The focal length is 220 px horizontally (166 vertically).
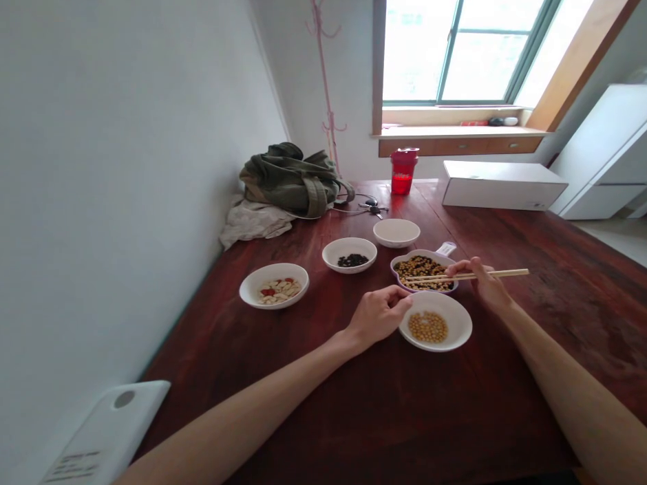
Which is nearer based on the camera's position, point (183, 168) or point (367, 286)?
point (367, 286)

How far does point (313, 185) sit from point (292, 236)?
0.671ft

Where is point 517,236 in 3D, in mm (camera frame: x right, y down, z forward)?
(540, -21, 508)

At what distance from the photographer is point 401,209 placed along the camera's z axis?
70.4 centimetres

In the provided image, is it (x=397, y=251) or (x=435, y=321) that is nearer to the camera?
(x=435, y=321)

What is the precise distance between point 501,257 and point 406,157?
512mm

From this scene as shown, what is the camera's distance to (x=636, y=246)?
1.331m

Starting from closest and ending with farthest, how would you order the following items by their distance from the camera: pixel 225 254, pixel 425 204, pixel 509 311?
1. pixel 509 311
2. pixel 225 254
3. pixel 425 204

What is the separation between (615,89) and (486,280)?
2325 mm

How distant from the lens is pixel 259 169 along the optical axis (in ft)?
2.205

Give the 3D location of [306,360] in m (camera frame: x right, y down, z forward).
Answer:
(-0.020, 0.211, 0.312)

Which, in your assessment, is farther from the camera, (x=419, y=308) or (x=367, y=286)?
(x=367, y=286)

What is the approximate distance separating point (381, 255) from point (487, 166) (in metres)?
0.611

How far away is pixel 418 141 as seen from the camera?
1.699m

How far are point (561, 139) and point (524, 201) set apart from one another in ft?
6.352

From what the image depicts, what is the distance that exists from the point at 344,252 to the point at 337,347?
0.281 m

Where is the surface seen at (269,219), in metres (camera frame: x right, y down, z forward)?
(-0.137, -0.083, 0.634)

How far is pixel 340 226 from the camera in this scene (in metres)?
0.657

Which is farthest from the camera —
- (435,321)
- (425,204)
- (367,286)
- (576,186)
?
(576,186)

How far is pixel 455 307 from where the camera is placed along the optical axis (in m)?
0.334

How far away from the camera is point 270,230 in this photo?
2.125 feet

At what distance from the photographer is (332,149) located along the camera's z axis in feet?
5.199

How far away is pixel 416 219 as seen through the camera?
64.1 cm
